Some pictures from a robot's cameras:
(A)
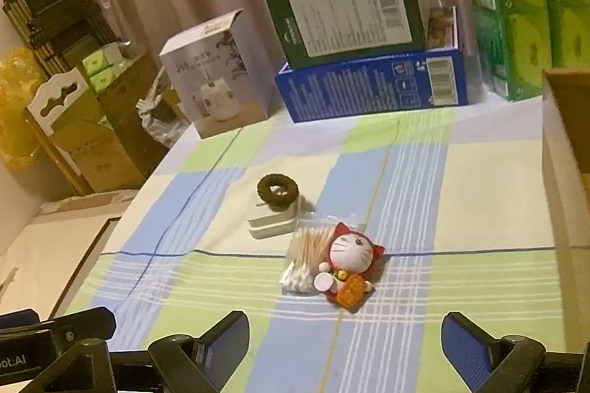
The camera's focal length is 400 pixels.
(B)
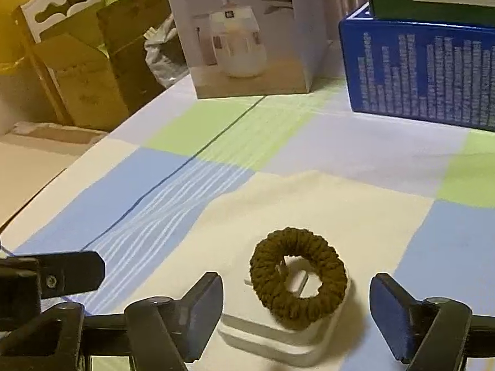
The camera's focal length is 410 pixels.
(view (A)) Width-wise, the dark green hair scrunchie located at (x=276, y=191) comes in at 43 millimeters.
